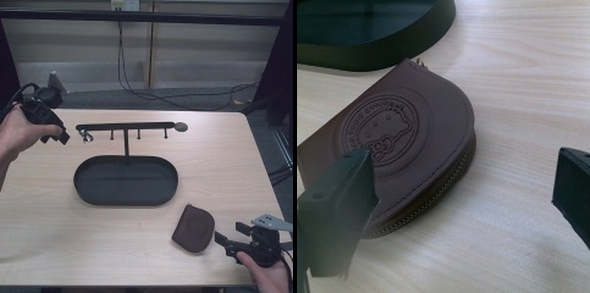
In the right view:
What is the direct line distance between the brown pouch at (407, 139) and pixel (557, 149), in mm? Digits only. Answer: 90
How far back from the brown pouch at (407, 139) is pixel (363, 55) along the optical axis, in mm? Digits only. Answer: 84
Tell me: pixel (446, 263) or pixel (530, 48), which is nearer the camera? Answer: pixel (446, 263)
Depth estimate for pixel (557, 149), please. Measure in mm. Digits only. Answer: 160
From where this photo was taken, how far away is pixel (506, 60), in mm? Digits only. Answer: 214
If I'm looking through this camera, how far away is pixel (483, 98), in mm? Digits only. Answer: 197
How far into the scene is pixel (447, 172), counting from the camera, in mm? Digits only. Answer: 144
